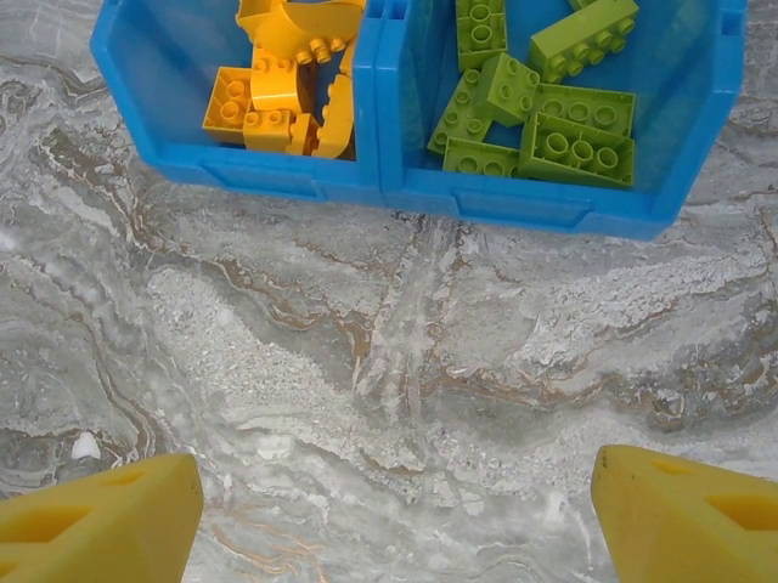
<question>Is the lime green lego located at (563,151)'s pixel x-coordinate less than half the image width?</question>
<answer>no</answer>
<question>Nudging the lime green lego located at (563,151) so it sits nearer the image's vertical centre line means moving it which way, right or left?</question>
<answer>left</answer>
